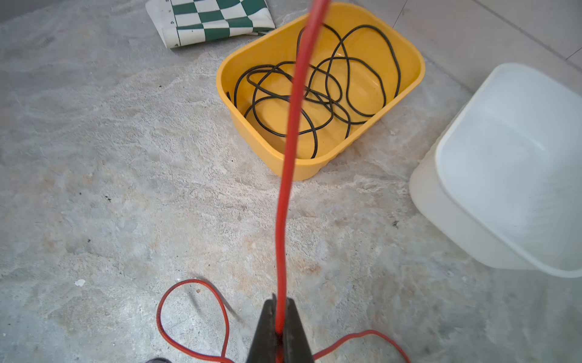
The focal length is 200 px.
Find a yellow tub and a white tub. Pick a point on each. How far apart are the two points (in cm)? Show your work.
Yellow tub: at (271, 49), depth ≈ 26.2 cm
White tub: at (496, 180), depth ≈ 28.0 cm
Gap across the image ≈ 34.4 cm
Depth gap = 28.0 - 26.2 = 1.8 cm
Distance = √(gap across the image² + depth gap²) = √(34.4² + 1.8²) = 34.4 cm
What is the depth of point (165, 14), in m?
0.33
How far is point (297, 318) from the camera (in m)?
0.08
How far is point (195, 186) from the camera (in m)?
0.25
